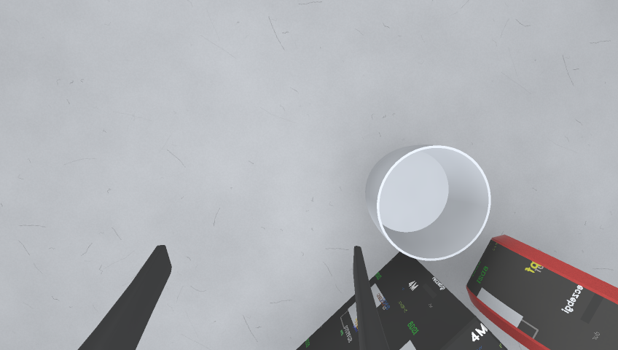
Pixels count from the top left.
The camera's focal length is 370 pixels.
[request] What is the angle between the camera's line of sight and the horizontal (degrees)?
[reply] 82 deg.
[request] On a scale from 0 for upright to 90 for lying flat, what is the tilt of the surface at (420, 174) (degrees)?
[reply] 90 deg.
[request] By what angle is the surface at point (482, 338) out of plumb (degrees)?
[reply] 90 deg.
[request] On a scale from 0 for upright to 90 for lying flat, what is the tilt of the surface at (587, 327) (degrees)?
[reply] 52 deg.
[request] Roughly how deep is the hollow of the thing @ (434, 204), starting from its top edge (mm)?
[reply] 33 millimeters.
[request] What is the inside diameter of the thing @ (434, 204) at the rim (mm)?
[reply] 48 millimeters.
